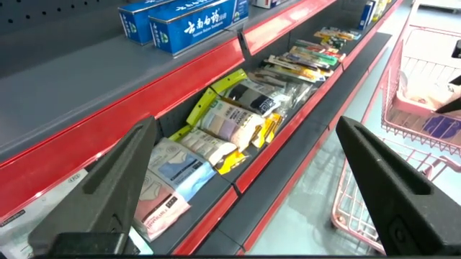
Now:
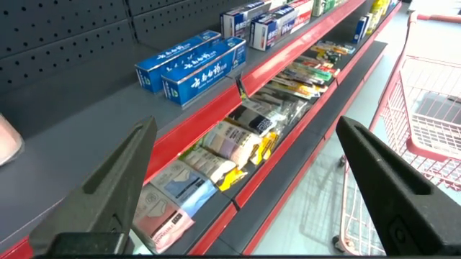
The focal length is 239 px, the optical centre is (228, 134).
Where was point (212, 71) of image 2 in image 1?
[210, 18]
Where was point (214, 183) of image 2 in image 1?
[212, 166]
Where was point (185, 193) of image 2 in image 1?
[181, 176]
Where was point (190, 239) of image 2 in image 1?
[186, 224]
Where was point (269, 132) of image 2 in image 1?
[272, 112]
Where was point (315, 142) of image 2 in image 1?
[321, 128]
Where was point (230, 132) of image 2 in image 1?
[230, 113]
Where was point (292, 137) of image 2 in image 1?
[297, 120]
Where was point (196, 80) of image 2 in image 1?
[190, 24]
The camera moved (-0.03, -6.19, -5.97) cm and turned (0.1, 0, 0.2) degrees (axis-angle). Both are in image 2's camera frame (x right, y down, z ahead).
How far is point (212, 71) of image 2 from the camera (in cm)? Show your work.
Match in image 1: (210, 18)
Lens distortion: small
Without the rotation = (210, 18) rotated by (-0.1, 0, -0.2) degrees = (210, 19)
Parallax in y = 19 − 71 = -52 px
Pixels from centre = 19 − 134 = -115 px
Depth = (focal length × move down − pixels from centre × move ahead) / parallax = (239 × (-6.19) − (-115) × (-5.97)) / (-52) = (-1479.41 − 686.55) / (-52) = -2165.96 / (-52) = 41.7 cm
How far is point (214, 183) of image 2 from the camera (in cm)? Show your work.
Match in image 1: (212, 166)
Lens distortion: small
Without the rotation = (212, 166) rotated by (-0.1, 0, -0.2) degrees = (212, 166)
Parallax in y = 166 − 183 = -17 px
Pixels from centre = 166 − 134 = 32 px
Depth = (focal length × move down − pixels from centre × move ahead) / parallax = (239 × (-6.19) − 32 × (-5.97)) / (-17) = (-1479.41 − (-191.04)) / (-17) = -1288.37 / (-17) = 75.8 cm
